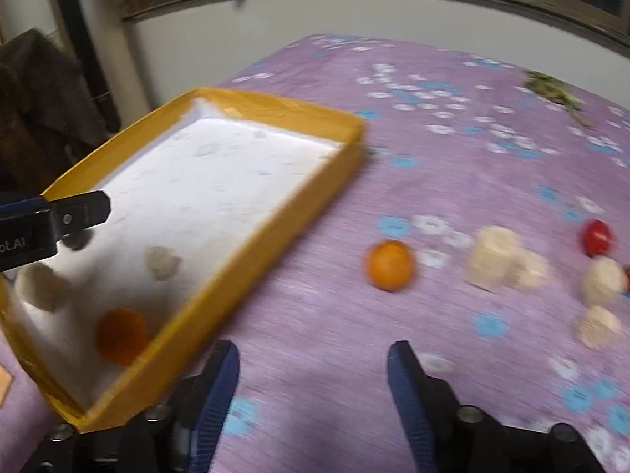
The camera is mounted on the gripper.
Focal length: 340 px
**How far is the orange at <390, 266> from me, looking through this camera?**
0.197 m.

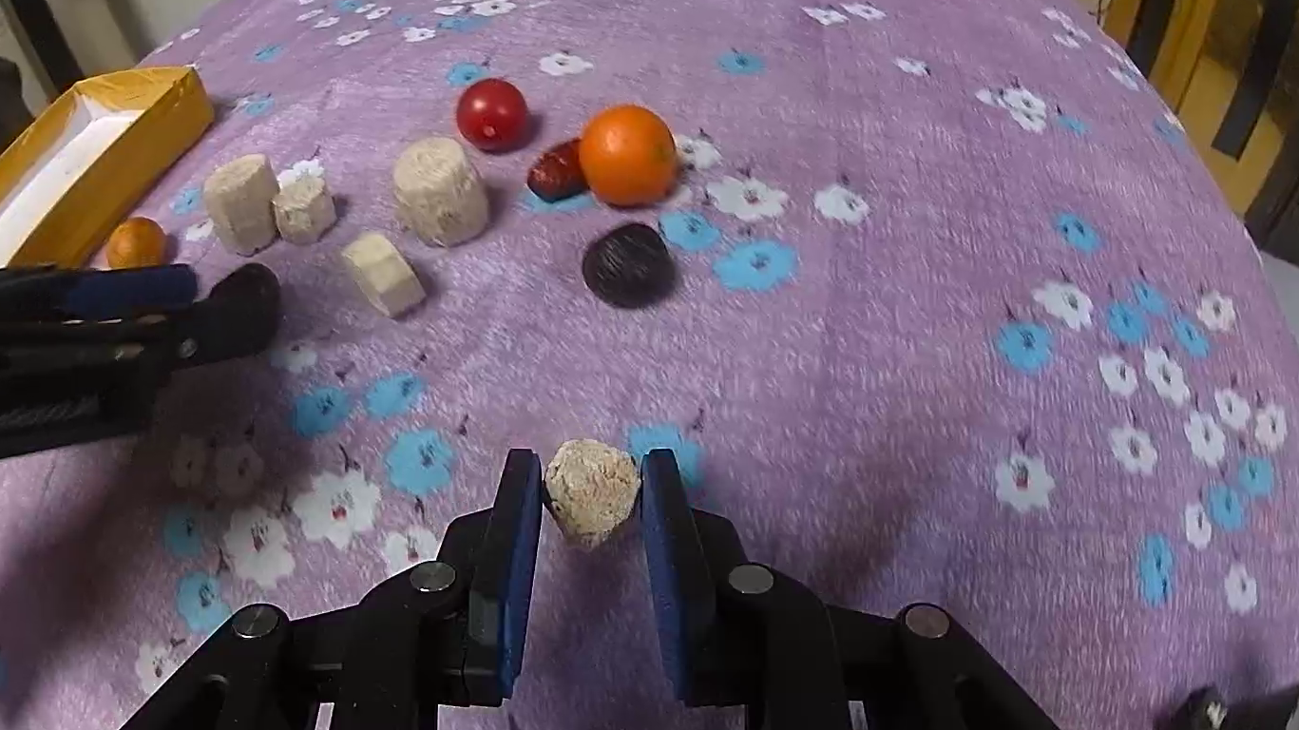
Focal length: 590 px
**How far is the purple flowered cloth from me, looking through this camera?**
0.150 m.

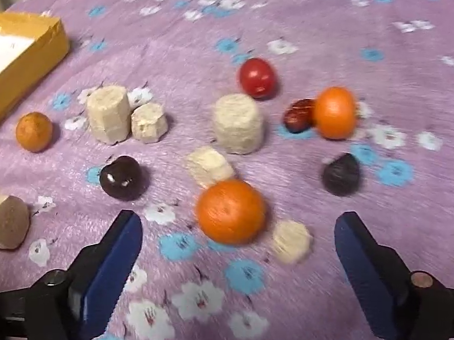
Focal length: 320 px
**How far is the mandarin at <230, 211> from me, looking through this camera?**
0.150 m.

